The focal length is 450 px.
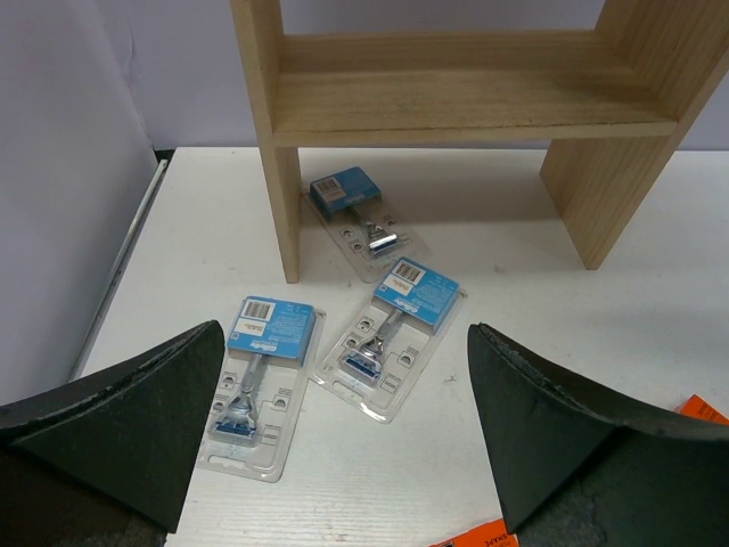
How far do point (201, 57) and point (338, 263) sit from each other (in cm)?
35.1

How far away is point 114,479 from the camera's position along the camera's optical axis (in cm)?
8.4

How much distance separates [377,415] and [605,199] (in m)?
0.36

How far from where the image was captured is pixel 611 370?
48.5cm

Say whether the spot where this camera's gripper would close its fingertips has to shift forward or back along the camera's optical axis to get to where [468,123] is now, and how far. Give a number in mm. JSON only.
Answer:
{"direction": "forward", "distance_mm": 253}

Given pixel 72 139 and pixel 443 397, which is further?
pixel 72 139

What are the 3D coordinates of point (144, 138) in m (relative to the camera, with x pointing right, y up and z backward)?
(-0.345, 0.222, -0.703)

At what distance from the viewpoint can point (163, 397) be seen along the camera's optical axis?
0.342 ft

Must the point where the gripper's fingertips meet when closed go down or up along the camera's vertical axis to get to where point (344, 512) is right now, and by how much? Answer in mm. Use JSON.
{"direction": "down", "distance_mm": 192}

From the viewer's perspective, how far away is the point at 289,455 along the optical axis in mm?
429

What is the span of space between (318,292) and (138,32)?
425mm

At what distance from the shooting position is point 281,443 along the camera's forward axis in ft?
1.43

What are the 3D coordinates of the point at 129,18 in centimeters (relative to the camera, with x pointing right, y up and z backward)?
(-30.4, 33.9, -57.8)

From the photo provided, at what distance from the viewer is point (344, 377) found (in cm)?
47.7

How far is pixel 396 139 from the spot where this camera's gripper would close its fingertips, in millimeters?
292

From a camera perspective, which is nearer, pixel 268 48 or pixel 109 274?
pixel 268 48

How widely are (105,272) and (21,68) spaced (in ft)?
0.84

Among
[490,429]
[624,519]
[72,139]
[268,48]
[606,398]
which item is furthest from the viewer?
[72,139]

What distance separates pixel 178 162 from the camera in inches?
27.89

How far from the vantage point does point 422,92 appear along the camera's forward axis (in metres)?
0.43

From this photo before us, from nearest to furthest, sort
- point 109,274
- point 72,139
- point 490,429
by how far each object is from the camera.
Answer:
point 490,429 < point 72,139 < point 109,274

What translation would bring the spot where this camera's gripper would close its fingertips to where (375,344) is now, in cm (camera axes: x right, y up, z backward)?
(1.9, -5.5, -34.2)

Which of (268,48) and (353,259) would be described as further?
(353,259)

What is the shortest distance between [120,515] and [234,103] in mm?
682

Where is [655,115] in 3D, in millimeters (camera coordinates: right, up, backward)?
(274, 152, -413)

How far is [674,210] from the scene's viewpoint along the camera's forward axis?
644 mm

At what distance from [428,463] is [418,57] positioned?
0.42 meters
